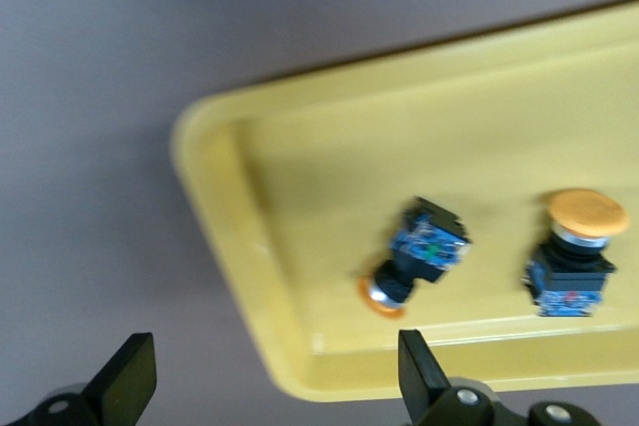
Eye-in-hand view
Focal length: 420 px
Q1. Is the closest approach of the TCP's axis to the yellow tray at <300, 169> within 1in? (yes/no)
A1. No

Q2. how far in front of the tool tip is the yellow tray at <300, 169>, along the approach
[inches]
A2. Roughly 4.2in

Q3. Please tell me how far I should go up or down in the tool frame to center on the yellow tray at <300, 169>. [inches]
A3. Up by 2.3in

